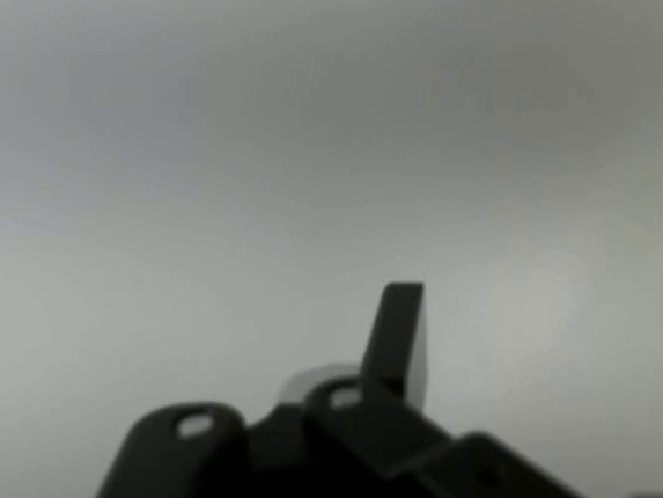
Guess how far the table @ (215, 174) is from the lens. Measure in inches. Digits only.
12.5
Which one is more in the foreground, point (545, 5) or point (188, 261)?
point (545, 5)
Could you check if point (633, 197) is closer to the camera than 8 inches? Reply YES or NO.
NO
